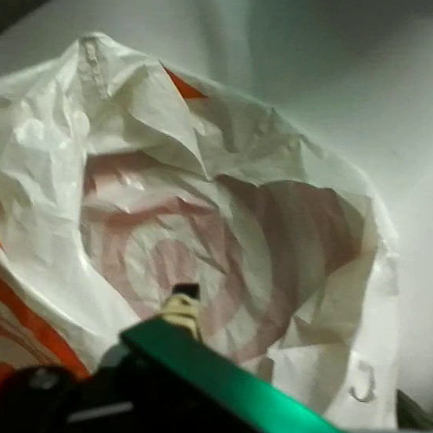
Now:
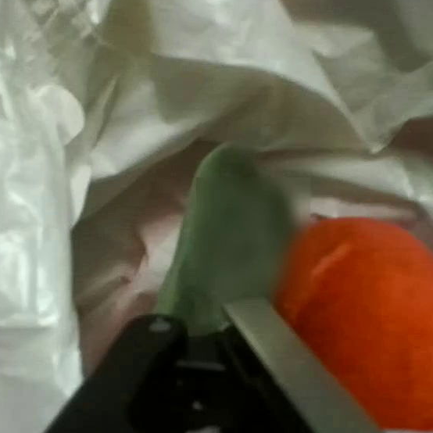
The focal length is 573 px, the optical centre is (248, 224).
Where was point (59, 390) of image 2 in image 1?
[73, 243]
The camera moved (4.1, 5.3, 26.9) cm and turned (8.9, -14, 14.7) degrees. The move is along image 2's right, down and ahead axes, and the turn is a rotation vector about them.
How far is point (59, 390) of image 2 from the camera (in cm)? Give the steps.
In image 1: (73, 243)
Lens distortion: small
With the camera's turn undone = (73, 243) rotated by (-8.9, 14, -14.7) degrees = (236, 356)
Shift in x = 236 - 59 = 177 px
Pixels from centre = 236 - 248 = -12 px
Depth = (focal length * move right - pixels from centre * move ahead) / shift = (573 * 4.1 - (-12) * 26.9) / 177 = (2349.3 - (-322.8)) / 177 = 2672.1 / 177 = 15.1 cm
